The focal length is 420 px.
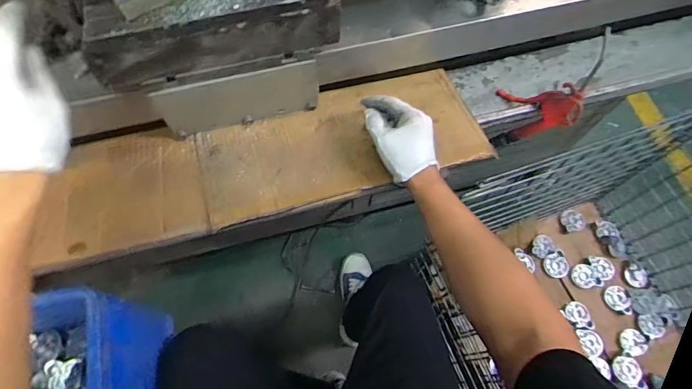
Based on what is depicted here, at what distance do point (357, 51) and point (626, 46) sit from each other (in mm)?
634

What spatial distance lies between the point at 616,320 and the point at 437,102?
3.174 feet

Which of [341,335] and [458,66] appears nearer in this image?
[458,66]

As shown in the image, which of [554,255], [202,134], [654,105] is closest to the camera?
[202,134]

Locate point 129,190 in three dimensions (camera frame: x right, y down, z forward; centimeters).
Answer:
(-29.4, -0.6, 57.4)

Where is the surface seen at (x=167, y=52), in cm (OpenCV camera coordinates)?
(-19.6, -15.6, 46.3)

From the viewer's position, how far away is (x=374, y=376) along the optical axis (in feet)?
2.469

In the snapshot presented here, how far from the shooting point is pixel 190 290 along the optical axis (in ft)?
4.038

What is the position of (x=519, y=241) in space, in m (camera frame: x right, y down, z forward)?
(0.494, 0.135, 1.204)

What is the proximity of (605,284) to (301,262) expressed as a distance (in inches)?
35.10

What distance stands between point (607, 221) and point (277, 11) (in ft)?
4.166

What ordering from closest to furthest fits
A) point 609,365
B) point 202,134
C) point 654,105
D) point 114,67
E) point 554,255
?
1. point 114,67
2. point 202,134
3. point 609,365
4. point 554,255
5. point 654,105

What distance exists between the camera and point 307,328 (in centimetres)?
128.4

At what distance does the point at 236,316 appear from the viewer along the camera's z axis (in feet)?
4.125

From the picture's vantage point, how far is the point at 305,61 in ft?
1.809

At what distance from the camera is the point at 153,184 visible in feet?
1.895

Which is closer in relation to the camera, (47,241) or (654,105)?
(47,241)

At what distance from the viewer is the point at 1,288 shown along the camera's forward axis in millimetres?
294

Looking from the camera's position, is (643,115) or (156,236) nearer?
(156,236)

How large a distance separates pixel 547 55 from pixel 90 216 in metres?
0.777

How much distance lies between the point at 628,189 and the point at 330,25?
1.107 meters

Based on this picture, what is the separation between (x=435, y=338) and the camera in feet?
2.630

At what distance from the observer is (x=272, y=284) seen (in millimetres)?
1291
